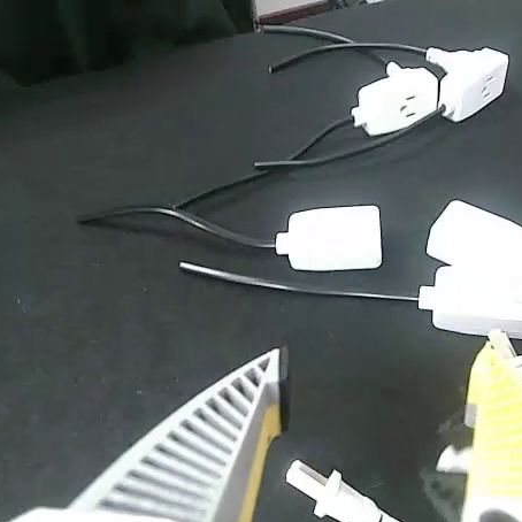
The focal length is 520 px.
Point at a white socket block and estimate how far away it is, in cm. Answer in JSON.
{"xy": [334, 238], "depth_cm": 26.5}
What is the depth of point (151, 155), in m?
0.332
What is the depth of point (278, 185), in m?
0.313
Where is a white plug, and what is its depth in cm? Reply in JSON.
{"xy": [392, 102], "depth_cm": 32.9}
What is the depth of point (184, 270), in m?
0.281
